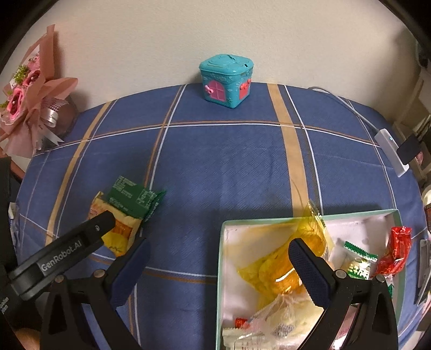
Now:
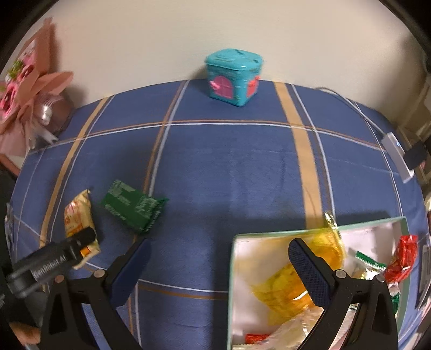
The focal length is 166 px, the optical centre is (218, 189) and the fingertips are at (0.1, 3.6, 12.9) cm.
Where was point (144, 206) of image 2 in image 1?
[144, 198]
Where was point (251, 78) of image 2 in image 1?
[242, 82]
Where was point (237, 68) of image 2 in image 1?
[228, 73]
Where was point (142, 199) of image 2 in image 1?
[143, 192]
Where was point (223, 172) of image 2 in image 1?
[216, 168]
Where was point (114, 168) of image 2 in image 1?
[117, 166]
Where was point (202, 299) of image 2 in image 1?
[195, 283]
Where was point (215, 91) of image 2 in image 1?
[210, 95]
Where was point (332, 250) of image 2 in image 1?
[316, 237]
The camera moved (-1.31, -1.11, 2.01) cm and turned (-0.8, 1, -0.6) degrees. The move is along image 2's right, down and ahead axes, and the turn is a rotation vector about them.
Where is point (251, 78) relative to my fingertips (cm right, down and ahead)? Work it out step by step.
Match in image 1: (242, 82)
Lens distortion: too large to triangulate
Depth ≈ 21.3 cm
Right of the camera ≈ 5.2 cm
Down from the camera ≈ -17.3 cm
Offset = (right, down, depth) − fingertips = (5.2, -17.3, 21.3) − (0.1, 3.6, 12.9) = (5.1, -20.9, 8.4) cm
Between the fingers? no
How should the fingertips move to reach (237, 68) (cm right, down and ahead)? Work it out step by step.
Match in image 1: (228, 73)
Lens distortion: too large to triangulate
Depth ≈ 18.8 cm
Right of the camera ≈ 2.7 cm
Down from the camera ≈ -17.1 cm
Offset = (right, down, depth) − fingertips = (2.7, -17.1, 18.8) − (0.1, 3.6, 12.9) = (2.6, -20.7, 5.9) cm
Between the fingers? no
